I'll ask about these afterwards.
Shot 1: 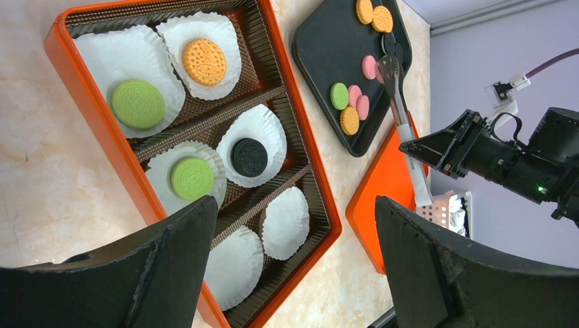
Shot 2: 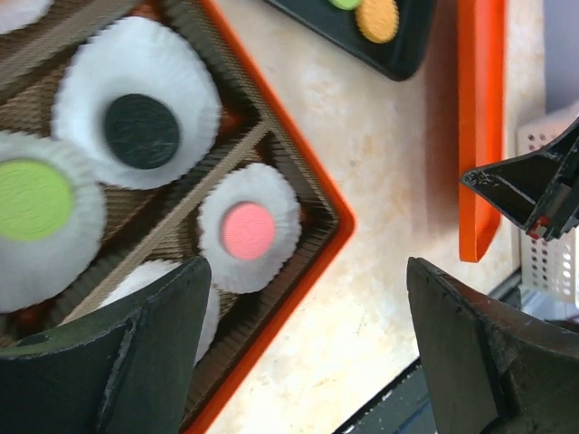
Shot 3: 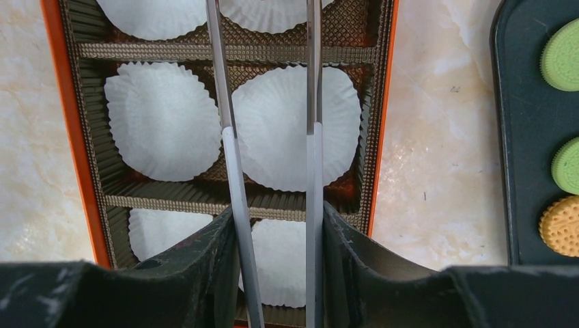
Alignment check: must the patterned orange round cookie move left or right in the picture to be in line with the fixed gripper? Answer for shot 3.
left
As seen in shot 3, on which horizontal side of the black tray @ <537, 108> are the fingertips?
left
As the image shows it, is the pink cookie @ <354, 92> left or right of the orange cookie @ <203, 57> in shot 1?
right
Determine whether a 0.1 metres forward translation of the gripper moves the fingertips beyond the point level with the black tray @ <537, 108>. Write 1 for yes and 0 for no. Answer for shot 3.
1
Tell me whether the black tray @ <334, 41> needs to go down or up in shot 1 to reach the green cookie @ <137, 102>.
down
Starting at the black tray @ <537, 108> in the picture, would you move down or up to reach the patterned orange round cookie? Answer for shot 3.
down
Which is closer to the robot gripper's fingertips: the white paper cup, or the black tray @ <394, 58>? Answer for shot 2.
the white paper cup
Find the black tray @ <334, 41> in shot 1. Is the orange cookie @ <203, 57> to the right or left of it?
left
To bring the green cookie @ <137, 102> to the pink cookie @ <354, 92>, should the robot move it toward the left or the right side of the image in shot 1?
right
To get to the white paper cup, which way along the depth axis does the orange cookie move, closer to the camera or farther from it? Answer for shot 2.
closer
